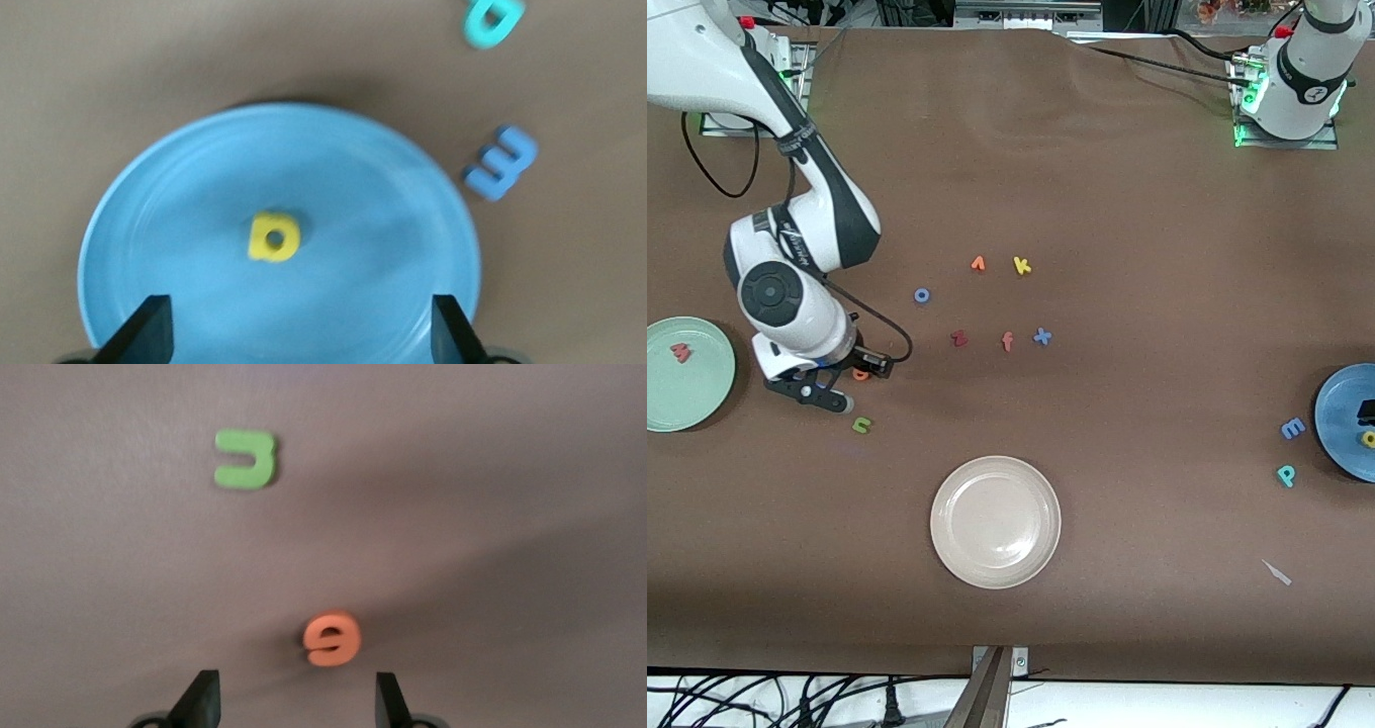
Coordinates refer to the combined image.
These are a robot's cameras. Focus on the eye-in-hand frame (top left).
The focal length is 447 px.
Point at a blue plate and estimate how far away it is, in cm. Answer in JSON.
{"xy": [180, 200], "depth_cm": 22.3}
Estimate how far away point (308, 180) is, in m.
0.227
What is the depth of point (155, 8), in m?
0.203
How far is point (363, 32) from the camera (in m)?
0.213
